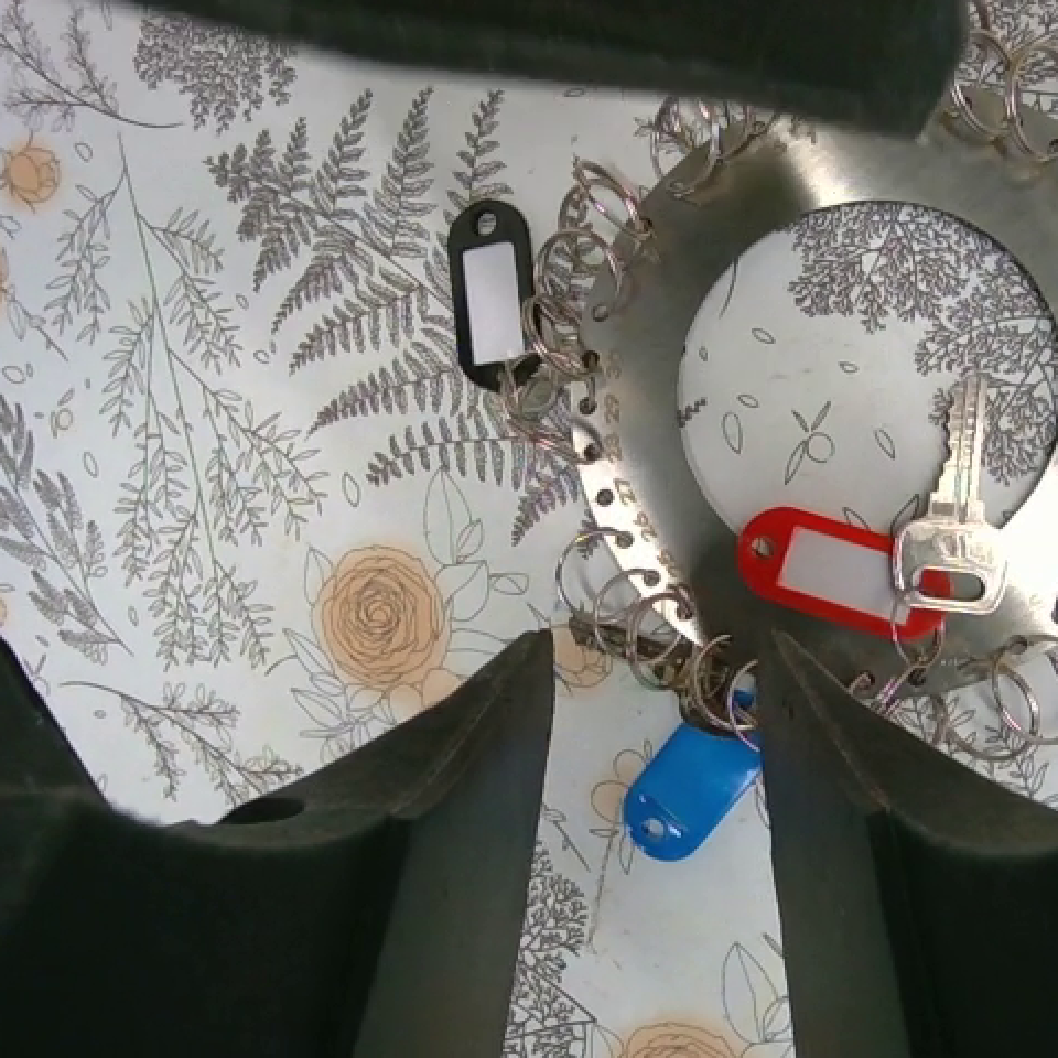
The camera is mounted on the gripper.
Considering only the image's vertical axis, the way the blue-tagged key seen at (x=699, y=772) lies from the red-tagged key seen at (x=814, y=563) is down.
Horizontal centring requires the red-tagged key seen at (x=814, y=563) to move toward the left.
